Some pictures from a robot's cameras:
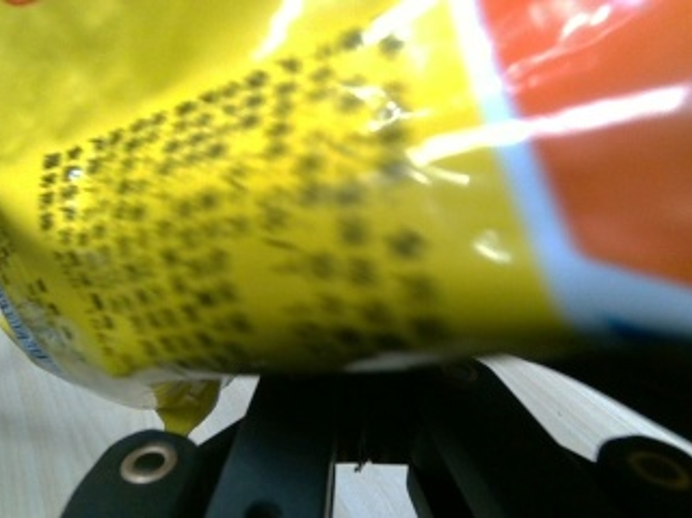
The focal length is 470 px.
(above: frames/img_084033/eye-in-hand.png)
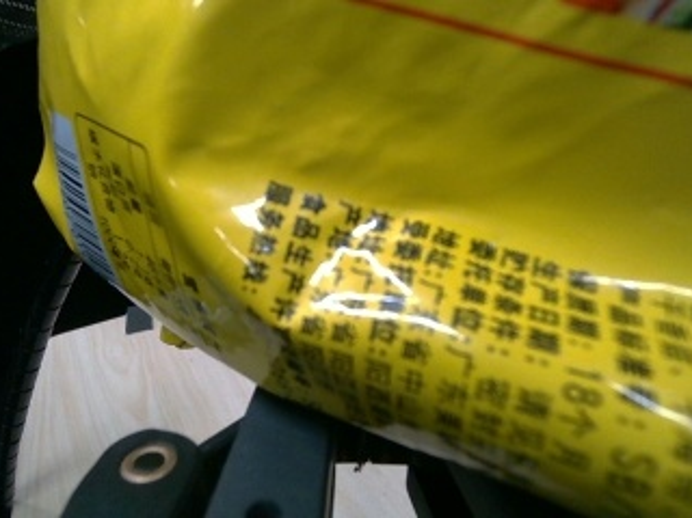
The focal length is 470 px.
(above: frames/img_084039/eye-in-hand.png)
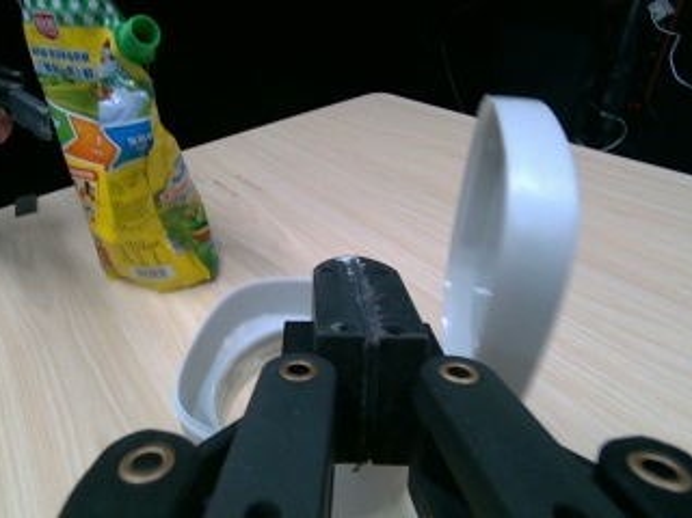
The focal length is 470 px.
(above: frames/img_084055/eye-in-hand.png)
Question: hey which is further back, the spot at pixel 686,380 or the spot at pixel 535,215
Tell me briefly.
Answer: The spot at pixel 686,380 is the farther one.

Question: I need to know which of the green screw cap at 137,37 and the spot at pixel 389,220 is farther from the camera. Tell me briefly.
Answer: I think the spot at pixel 389,220.

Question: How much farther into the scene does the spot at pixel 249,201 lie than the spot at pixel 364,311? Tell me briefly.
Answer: 36.8 centimeters, approximately.

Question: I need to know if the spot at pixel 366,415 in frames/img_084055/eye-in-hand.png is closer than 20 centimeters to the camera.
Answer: Yes

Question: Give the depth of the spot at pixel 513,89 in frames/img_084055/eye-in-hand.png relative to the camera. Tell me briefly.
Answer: Roughly 143.4 centimeters.

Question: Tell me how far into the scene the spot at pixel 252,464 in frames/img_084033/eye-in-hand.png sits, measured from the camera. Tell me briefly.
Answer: 5.5 centimeters.

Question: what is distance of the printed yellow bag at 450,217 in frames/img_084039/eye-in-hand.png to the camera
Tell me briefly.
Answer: Roughly 6.1 centimeters from the viewpoint.

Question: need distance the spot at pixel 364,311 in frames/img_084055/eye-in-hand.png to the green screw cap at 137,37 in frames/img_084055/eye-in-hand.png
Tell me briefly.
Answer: approx 22.6 centimeters

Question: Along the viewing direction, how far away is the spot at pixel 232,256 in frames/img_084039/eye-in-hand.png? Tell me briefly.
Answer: About 6.0 centimeters from the camera.

